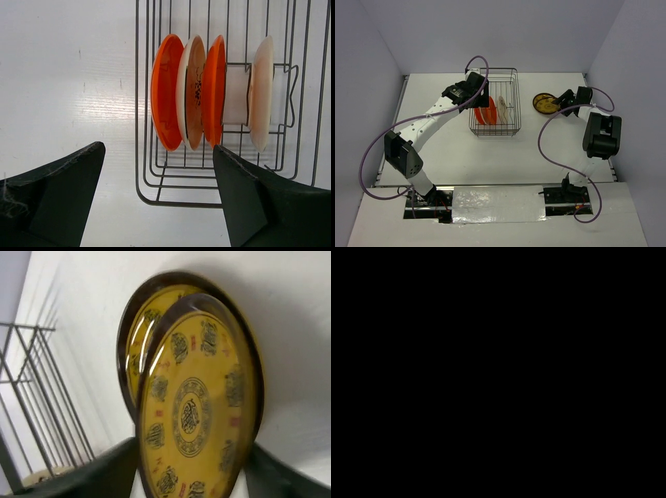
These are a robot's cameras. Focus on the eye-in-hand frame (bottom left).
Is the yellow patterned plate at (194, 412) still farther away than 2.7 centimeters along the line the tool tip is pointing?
No.
